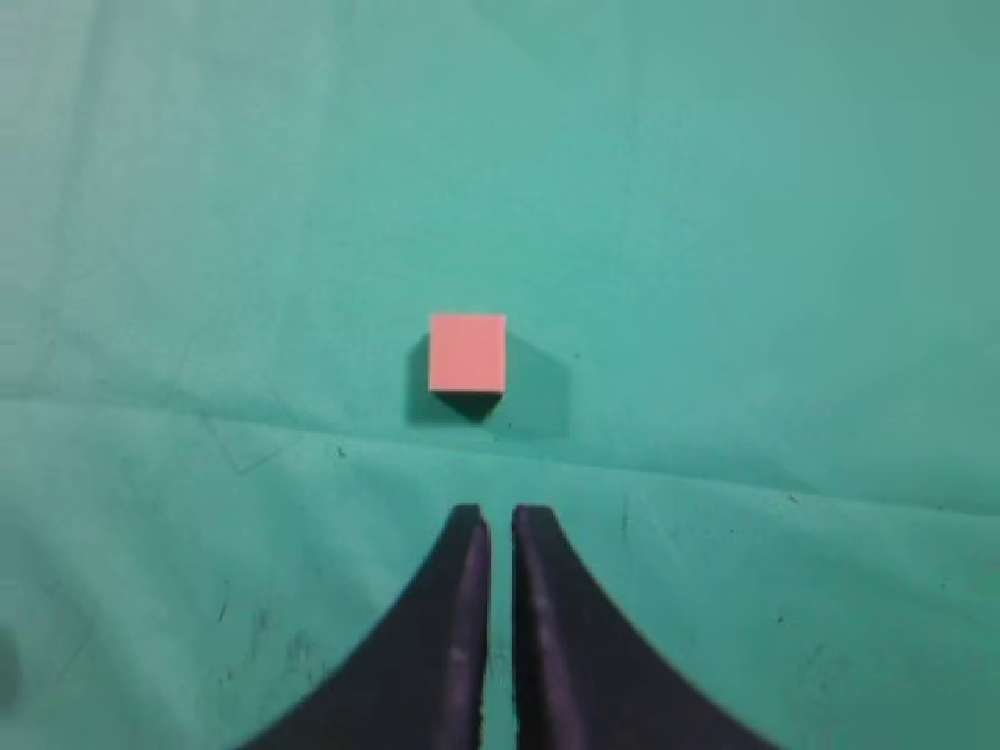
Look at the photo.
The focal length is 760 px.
[request] Would a 6.8 cm slot accommodate the cube at (466,352) widthwise?
[reply] Yep.
